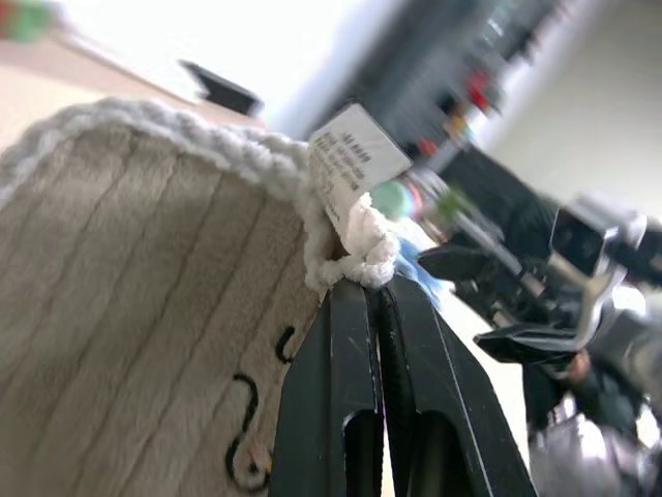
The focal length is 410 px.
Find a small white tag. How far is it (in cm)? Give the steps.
Location: (355, 155)
Opposite edges: (324, 202), (390, 141)
Apparent size = √((390 − 324)² + (202 − 141)²) = 90 px
Real size ≈ 2.1 cm
Distance = focal length × real size / apparent size = 410 × 2.1 / 90 = 9.6 cm
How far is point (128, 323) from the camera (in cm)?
11.4
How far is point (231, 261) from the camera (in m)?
0.115
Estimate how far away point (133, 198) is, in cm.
11.7
